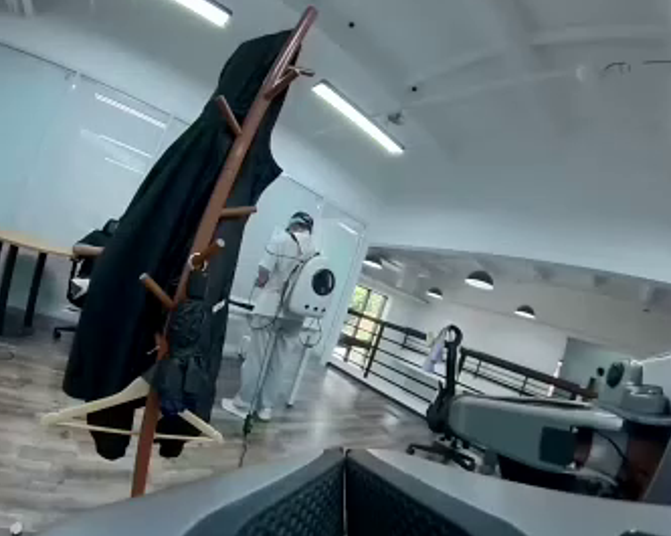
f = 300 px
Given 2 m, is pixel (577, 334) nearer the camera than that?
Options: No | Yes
No
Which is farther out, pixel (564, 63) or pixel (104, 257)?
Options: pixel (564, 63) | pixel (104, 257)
pixel (564, 63)
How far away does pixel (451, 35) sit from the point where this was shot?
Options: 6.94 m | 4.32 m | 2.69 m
2.69 m
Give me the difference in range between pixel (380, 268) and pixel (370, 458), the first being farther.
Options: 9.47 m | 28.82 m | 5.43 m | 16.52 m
5.43 m
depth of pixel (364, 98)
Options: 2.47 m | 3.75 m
3.75 m
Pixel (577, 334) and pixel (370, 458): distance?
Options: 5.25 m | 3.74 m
5.25 m
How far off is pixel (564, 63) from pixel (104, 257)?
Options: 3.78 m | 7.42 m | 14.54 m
3.78 m
